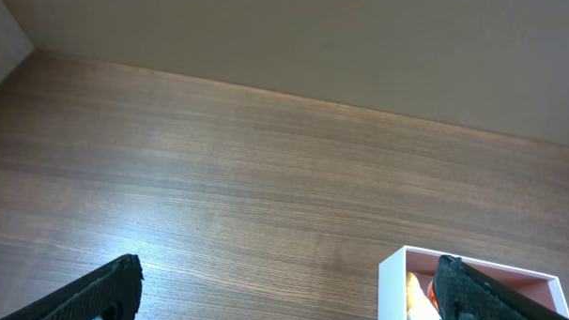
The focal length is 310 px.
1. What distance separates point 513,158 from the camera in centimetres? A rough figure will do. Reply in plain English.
Looks like 58 centimeters.
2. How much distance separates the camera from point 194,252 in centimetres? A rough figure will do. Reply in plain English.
Somewhere near 44 centimeters.
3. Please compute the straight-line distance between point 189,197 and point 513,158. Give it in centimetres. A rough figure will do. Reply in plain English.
roughly 60 centimeters
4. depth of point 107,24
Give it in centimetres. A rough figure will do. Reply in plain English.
That's 57 centimeters.
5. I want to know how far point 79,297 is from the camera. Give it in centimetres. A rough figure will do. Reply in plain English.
Somewhere near 7 centimeters.
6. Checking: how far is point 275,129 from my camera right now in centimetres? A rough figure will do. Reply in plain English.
That's 58 centimeters.
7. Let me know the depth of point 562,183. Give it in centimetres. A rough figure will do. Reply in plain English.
Estimated at 55 centimeters.
